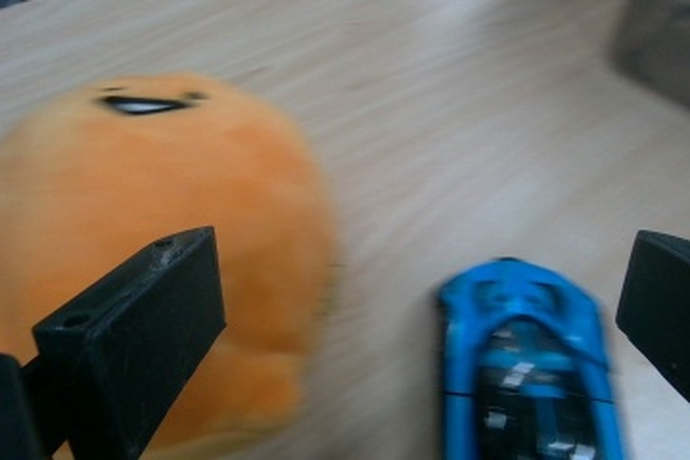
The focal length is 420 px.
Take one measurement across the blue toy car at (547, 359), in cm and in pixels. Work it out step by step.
Actual span ≈ 6.3 cm
Edge pixels: (443, 362), (606, 358)
Span in pixels = √((606 − 443)² + (362 − 358)²) = 163 px
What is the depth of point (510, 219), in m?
0.22
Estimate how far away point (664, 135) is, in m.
0.25
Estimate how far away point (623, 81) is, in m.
0.28
